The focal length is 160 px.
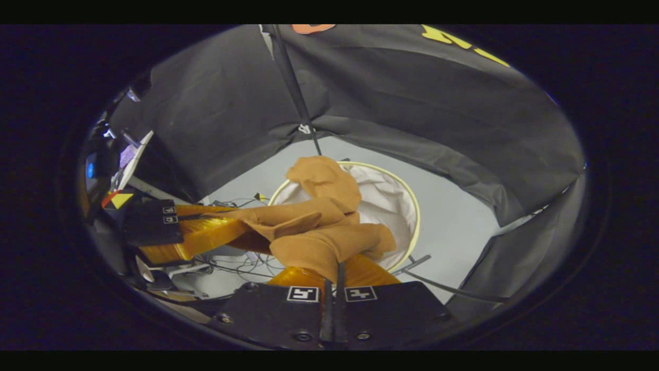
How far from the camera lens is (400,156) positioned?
93.3 cm

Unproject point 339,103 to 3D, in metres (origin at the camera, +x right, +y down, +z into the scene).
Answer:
(0.057, -0.544, 0.816)

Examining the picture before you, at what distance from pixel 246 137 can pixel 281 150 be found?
0.345m

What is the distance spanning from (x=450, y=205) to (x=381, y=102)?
71.8cm

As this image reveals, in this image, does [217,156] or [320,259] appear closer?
[320,259]

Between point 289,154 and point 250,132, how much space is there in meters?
0.391

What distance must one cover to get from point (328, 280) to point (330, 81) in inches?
35.51

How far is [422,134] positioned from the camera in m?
0.747

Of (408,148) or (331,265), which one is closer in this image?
(331,265)

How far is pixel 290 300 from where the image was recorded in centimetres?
5.6

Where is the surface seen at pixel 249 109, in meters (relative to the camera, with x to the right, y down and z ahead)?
(-0.512, -0.573, 0.816)

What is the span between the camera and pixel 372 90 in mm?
642

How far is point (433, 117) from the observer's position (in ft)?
1.927

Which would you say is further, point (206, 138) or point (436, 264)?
point (206, 138)

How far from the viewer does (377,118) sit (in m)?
0.823

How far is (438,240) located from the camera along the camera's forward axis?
0.602m

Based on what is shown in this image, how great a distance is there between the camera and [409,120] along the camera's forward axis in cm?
72.2

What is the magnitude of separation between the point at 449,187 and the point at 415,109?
516 mm

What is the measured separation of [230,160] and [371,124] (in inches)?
45.09

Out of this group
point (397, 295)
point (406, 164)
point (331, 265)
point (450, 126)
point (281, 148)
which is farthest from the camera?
point (281, 148)

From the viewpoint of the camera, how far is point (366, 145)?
1040 millimetres

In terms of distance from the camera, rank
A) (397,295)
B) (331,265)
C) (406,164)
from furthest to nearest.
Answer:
(406,164)
(331,265)
(397,295)

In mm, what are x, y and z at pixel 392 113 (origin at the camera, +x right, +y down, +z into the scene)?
(335, -455, 743)
